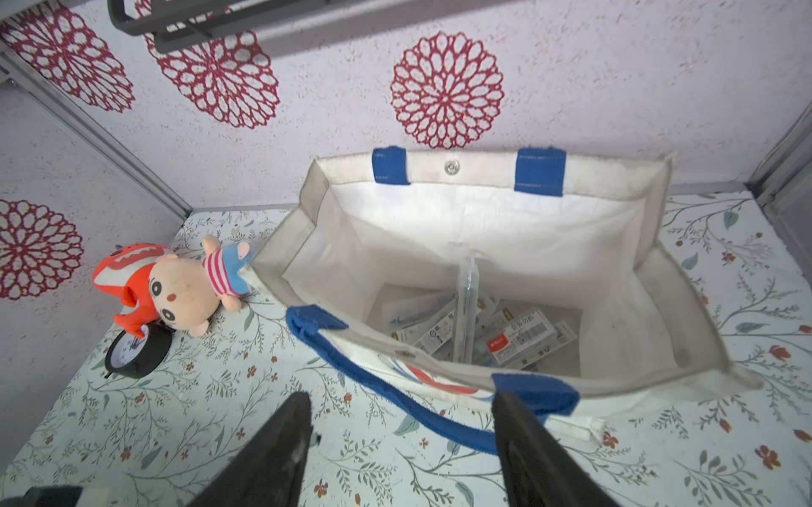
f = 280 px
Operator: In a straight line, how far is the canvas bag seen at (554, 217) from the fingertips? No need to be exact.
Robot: 21 centimetres
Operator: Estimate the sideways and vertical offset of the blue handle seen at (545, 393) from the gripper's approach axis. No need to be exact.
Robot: right by 7 centimetres / down by 4 centimetres
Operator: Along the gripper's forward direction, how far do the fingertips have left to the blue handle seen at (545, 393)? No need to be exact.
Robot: 4 centimetres
